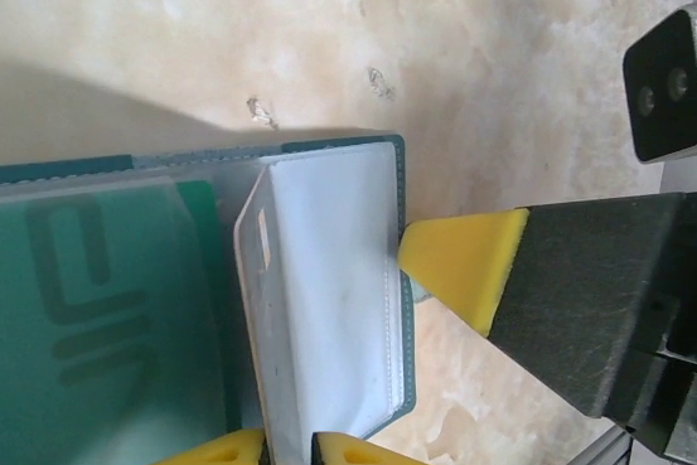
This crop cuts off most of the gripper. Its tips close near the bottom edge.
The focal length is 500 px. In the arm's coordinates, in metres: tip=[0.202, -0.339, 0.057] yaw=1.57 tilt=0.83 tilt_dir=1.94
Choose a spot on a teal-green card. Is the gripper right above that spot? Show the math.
Teal-green card: at (72, 347)
Going straight down, the gripper lands at: (188, 398)
Gap right in the picture ≈ -0.025 m
Gap up in the picture ≈ 0.019 m
Picture right, in the arm's axes = (cos(yaw), sin(yaw)) = (cos(1.57), sin(1.57)) = (0.001, 1.000)
Picture up, in the arm's axes = (-sin(yaw), cos(yaw)) = (-1.000, 0.001)
Move = gap right × picture right + gap up × picture up = -0.025 × (0.001, 1.000) + 0.019 × (-1.000, 0.001) = (-0.019, -0.025) m
New position = tip + move = (0.202, -0.339) + (-0.019, -0.025) = (0.183, -0.364) m
Distance to move = √((-0.019)² + (-0.025)²) = 0.031 m
Lined up (within 0.02 m)? 0.031 ≥ 0.02, so no
